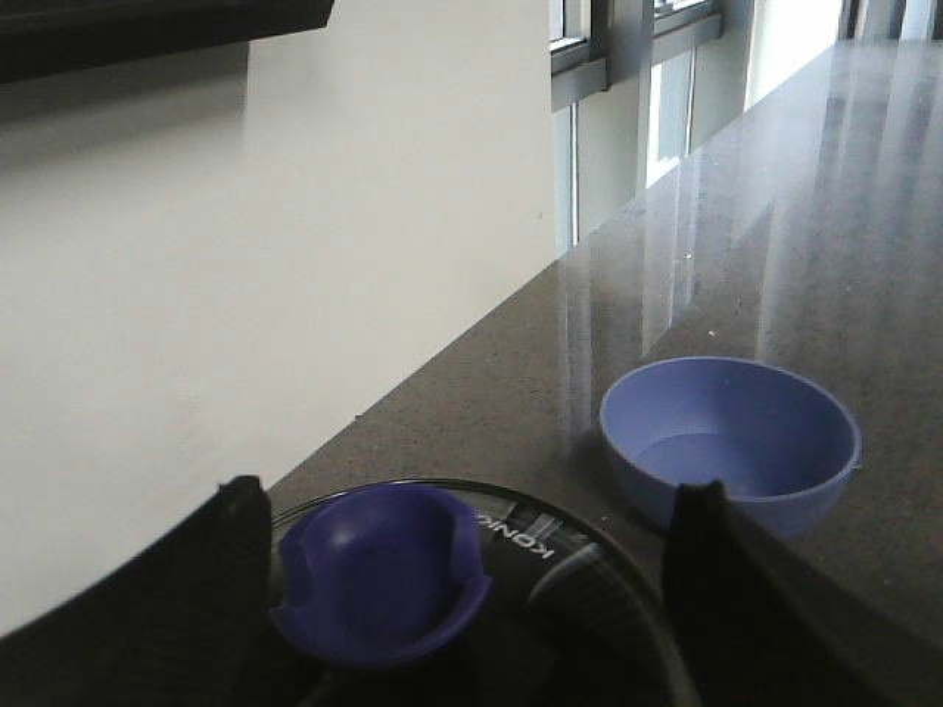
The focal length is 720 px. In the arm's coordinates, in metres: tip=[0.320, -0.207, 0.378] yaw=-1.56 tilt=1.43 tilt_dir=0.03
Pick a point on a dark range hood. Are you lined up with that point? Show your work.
Dark range hood: at (47, 36)
Going straight down, the gripper lands: below the picture
Gap right in the picture ≈ -0.155 m
Gap up in the picture ≈ 0.210 m
Picture right, in the arm's axes = (cos(yaw), sin(yaw)) = (cos(-1.56), sin(-1.56)) = (0.011, -1.000)
Picture up, in the arm's axes = (-sin(yaw), cos(yaw)) = (1.000, 0.011)
Move = gap right × picture right + gap up × picture up = -0.155 × (0.011, -1.000) + 0.210 × (1.000, 0.011) = (0.208, 0.157) m
Target = tip + move = (0.320, -0.207) + (0.208, 0.157) = (0.528, -0.050) m
Length of the move = √(0.208² + 0.157²) = 0.261 m
Lined up (within 0.02 m)? 0.261 ≥ 0.02, so no
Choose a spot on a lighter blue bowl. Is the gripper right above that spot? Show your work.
Lighter blue bowl: at (747, 426)
Going straight down, the gripper lands: below the picture
Gap right in the picture ≈ 0.171 m
Gap up in the picture ≈ 0.323 m
Picture right, in the arm's axes = (cos(yaw), sin(yaw)) = (cos(-1.56), sin(-1.56)) = (0.011, -1.000)
Picture up, in the arm's axes = (-sin(yaw), cos(yaw)) = (1.000, 0.011)
Move = gap right × picture right + gap up × picture up = 0.171 × (0.011, -1.000) + 0.323 × (1.000, 0.011) = (0.325, -0.167) m
Target = tip + move = (0.320, -0.207) + (0.325, -0.167) = (0.645, -0.374) m
Length of the move = √(0.325² + (-0.167)²) = 0.365 m
Lined up (within 0.02 m)? 0.365 ≥ 0.02, so no
